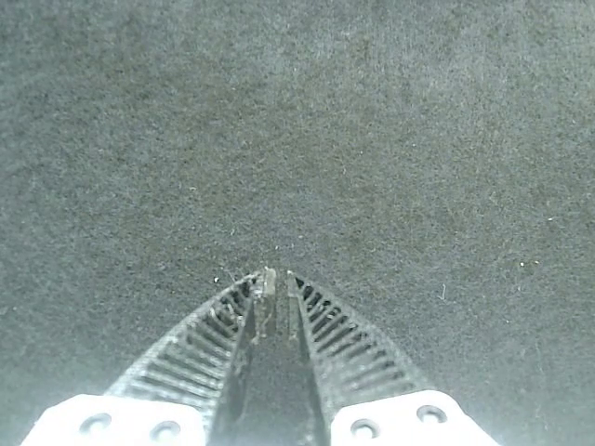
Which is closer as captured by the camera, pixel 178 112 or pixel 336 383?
pixel 336 383

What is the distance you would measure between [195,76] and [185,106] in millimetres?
13

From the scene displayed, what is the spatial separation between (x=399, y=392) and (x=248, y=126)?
12.7cm

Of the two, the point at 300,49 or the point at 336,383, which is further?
the point at 300,49

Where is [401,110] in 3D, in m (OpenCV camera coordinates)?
(0.047, -0.047, 0.184)

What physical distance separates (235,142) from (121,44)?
0.062m

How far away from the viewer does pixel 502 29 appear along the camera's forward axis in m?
0.188

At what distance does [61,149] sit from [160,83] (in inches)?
1.92

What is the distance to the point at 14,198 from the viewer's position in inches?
6.65

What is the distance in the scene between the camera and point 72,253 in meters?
0.168

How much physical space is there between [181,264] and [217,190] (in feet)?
0.109

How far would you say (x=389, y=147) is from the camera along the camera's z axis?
182mm

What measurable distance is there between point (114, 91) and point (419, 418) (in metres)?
0.166

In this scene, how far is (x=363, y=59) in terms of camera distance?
18.4 cm

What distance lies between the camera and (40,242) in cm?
16.8

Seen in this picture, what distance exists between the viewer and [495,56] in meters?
0.187

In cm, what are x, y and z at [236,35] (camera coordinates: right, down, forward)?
(-2.4, -7.6, 17.8)

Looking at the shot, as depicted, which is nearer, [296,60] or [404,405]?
[404,405]

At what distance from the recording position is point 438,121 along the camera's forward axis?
0.602ft

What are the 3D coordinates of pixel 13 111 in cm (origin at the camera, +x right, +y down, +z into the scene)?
(-11.4, -4.3, 17.3)

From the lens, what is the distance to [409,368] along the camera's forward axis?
0.301ft
